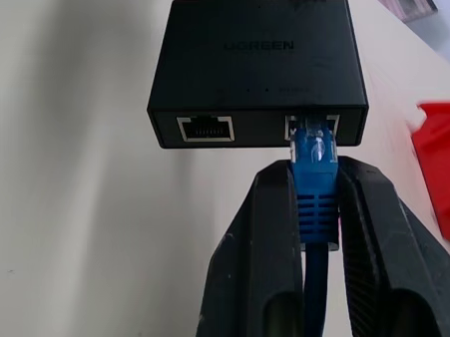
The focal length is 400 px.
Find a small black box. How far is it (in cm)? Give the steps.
Pixel: (245, 66)
Edge pixels: (156, 74), (362, 71)
Size in the image = sqrt((362 - 156)^2 + (74 - 71)^2) = 206 px
Actual size: about 6.1 cm
Distance = focal length * actual size / size in the image = 400 * 6.1 / 206 = 11.8 cm
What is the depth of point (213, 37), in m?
0.13
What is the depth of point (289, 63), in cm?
11.9
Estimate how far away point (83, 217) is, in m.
0.16
